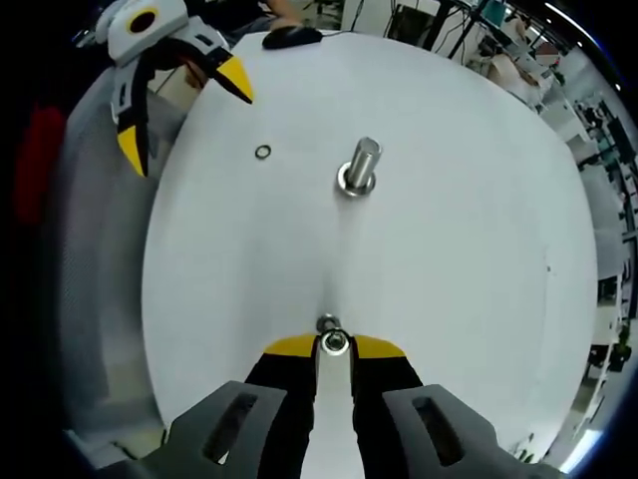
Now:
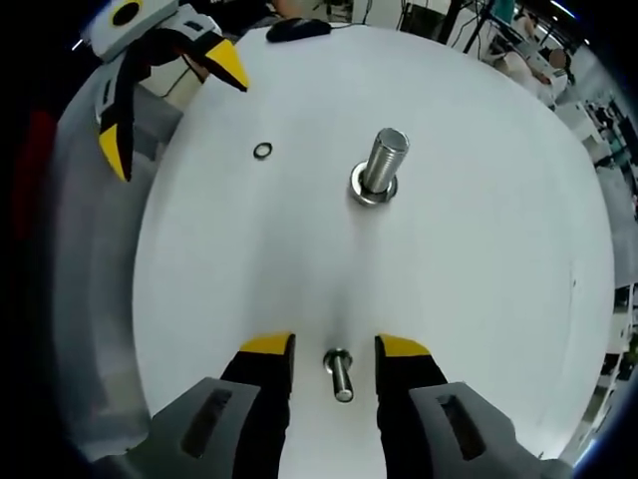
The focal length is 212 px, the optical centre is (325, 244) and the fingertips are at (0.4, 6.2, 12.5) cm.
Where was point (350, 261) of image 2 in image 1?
[334, 245]
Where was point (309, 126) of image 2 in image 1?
[302, 130]
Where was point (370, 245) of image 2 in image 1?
[352, 230]
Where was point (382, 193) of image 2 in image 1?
[362, 187]
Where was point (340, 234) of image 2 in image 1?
[328, 220]
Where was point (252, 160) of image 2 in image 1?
[254, 160]
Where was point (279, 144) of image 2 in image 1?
[276, 146]
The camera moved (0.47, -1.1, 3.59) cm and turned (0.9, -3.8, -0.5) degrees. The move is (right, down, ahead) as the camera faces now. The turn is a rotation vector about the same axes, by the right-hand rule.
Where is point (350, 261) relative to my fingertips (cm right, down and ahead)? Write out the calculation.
Same point in image 1: (334, 245)
Lens distortion: too large to triangulate
Depth ~ 15.6 cm
Right of the camera = (x - centre x) * depth / focal length = (350 - 325) * 15.6 / 212 = 1.8 cm
Down from the camera = (y - centre y) * depth / focal length = (261 - 244) * 15.6 / 212 = 1.3 cm
Offset = (right, down, depth) - fingertips = (1.8, 1.3, 15.6) - (0.4, 6.2, 12.5) = (1.4, -4.9, 3.1) cm
Is that point where the fingertips would close? no
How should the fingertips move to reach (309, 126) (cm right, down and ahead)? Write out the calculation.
Same point in image 1: (302, 130)
Lens distortion: too large to triangulate
Depth ~ 18.0 cm
Right of the camera ~ -1.6 cm
Down from the camera ~ -11.3 cm
Offset = (right, down, depth) - fingertips = (-1.6, -11.3, 18.0) - (0.4, 6.2, 12.5) = (-2.0, -17.5, 5.5) cm
Is that point where the fingertips would close? no
